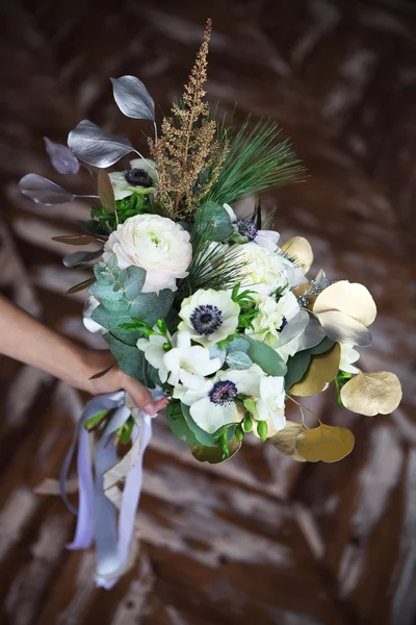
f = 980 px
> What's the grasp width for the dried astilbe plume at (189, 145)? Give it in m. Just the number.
0.062
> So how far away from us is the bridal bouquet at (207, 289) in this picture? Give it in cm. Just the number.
79.2
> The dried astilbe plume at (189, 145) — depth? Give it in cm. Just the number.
78.5
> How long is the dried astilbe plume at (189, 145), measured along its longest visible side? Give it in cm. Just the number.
16.0
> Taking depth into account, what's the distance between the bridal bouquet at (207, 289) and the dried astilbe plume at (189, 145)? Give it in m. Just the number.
0.115
